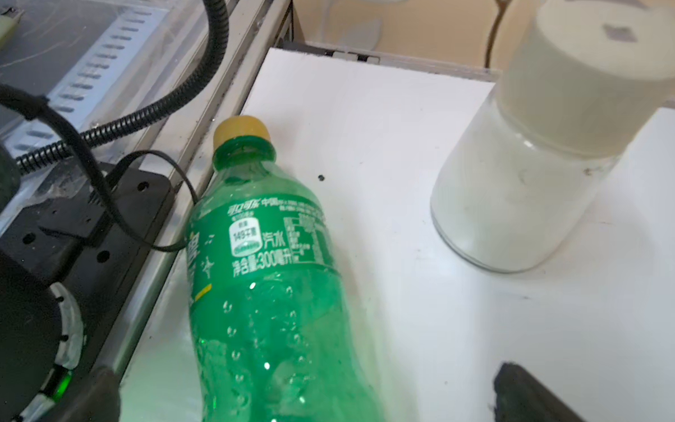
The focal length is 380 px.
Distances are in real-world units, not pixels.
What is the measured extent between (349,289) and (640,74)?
13.4 cm

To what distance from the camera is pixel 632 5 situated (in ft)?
0.430

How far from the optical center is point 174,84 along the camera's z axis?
0.246 meters

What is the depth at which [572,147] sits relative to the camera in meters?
0.138

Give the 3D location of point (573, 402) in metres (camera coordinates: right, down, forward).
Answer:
(0.098, 0.074, 0.176)

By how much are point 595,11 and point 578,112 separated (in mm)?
33

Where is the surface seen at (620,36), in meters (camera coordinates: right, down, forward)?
(0.088, -0.052, 0.121)

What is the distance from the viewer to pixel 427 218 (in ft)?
0.707

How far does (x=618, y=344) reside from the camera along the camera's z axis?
0.625 feet

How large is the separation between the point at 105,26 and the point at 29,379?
0.834 ft

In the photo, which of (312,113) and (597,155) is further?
(312,113)

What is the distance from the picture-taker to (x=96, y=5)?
289 millimetres

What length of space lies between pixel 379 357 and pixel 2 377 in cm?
13.9

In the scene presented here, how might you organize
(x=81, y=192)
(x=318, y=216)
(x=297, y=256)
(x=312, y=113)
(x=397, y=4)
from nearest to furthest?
(x=297, y=256), (x=318, y=216), (x=81, y=192), (x=312, y=113), (x=397, y=4)

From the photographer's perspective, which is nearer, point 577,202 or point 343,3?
point 577,202

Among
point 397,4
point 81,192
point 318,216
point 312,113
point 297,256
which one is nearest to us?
point 297,256

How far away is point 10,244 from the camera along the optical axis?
0.170 meters

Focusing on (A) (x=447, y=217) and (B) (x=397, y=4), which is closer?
(A) (x=447, y=217)

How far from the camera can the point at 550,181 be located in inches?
5.92

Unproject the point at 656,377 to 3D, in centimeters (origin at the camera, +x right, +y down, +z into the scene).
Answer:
(13.8, 6.7, 18.4)

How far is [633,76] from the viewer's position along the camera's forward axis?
11.4 centimetres

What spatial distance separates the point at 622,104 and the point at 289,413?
0.434 feet

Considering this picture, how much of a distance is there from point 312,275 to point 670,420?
0.162 m
